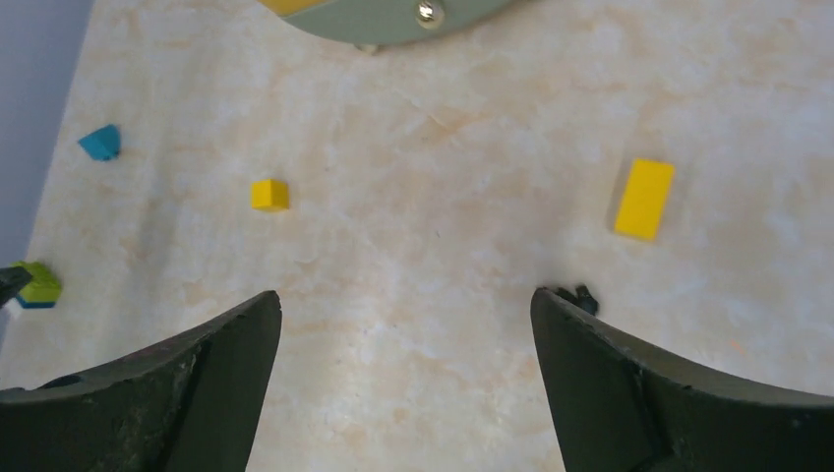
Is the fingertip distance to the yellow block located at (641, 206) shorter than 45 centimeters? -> Yep.
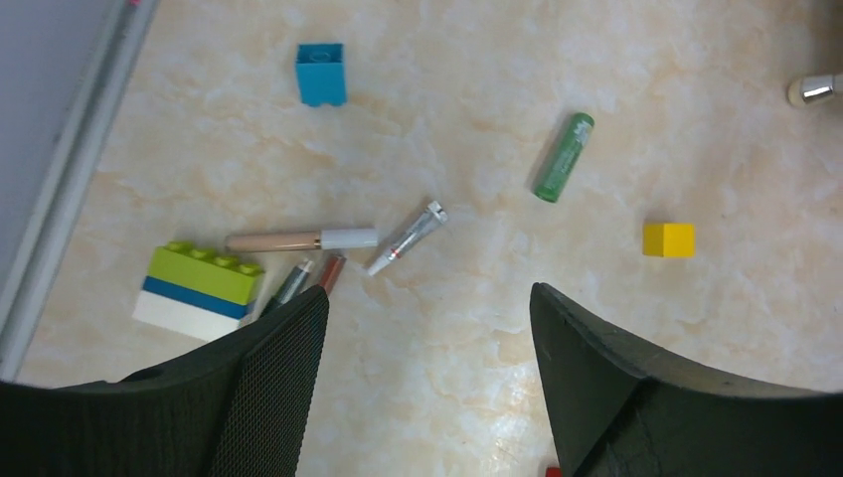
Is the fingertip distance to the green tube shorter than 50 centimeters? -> Yep.
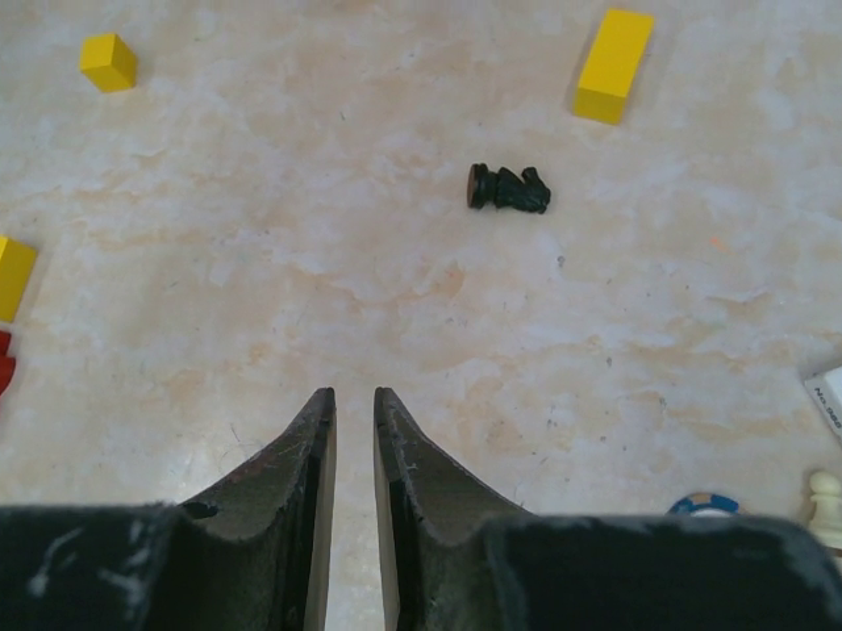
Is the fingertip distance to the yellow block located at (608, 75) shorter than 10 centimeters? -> Nope.
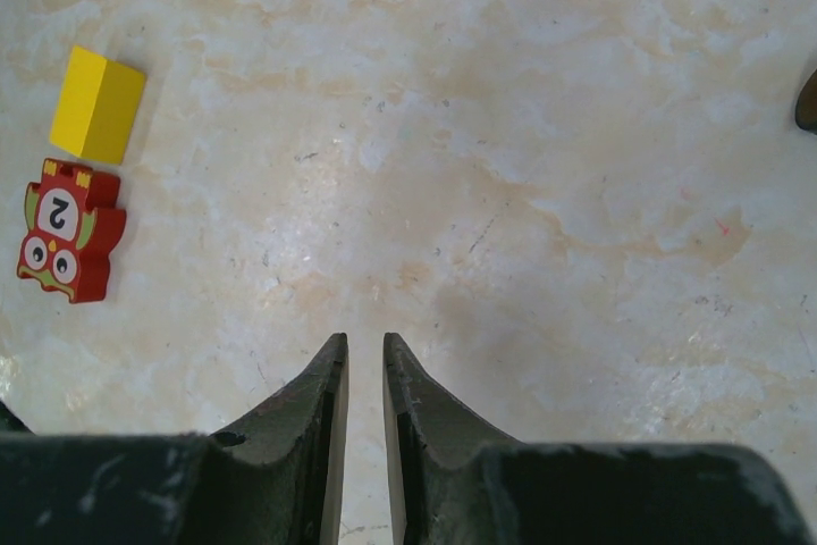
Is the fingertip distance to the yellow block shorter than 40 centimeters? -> Yep.
